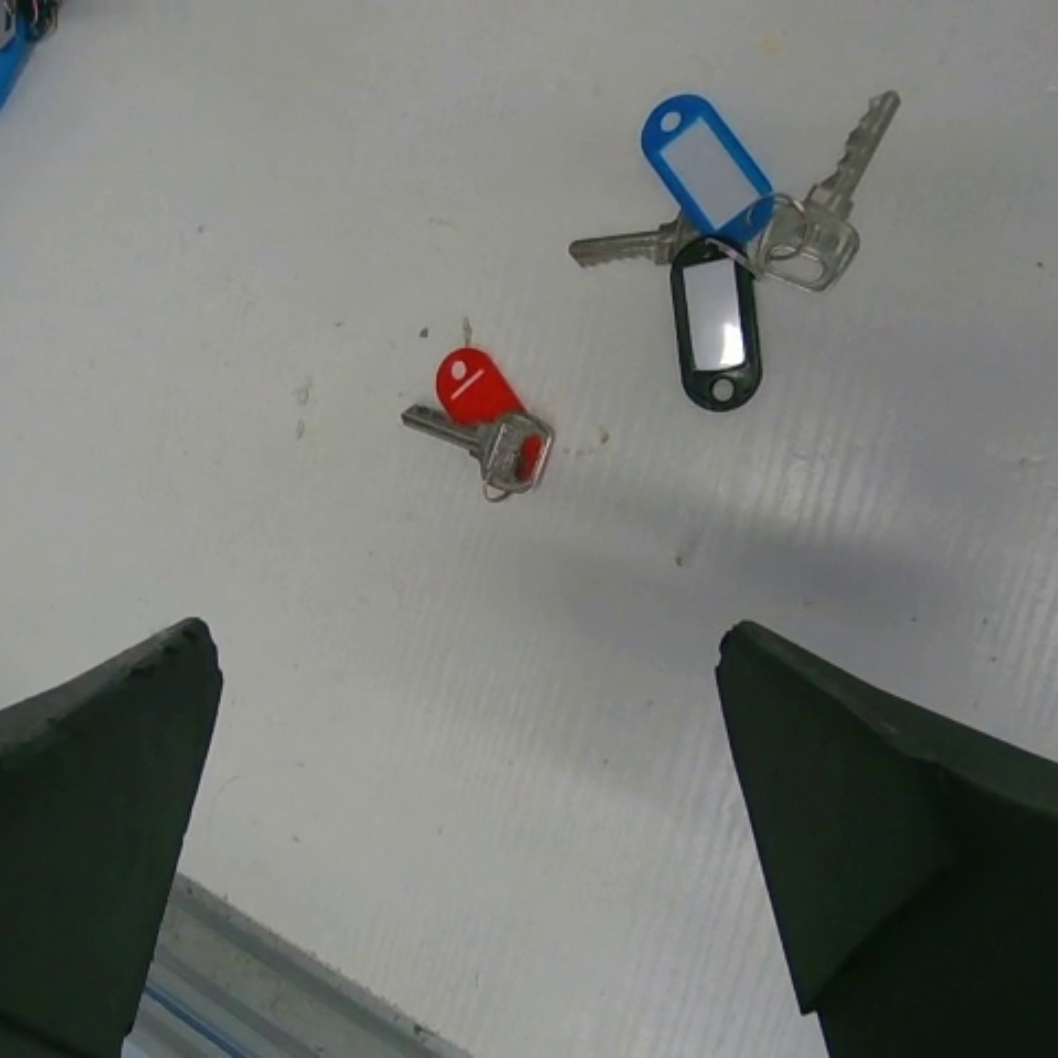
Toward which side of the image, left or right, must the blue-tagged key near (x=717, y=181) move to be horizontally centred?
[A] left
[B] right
[A]
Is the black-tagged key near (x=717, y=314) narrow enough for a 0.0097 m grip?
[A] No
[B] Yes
[A]
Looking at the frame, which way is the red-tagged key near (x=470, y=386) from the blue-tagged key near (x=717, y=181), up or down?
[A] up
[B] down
[B]
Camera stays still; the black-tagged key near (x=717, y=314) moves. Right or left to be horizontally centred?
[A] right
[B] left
[B]
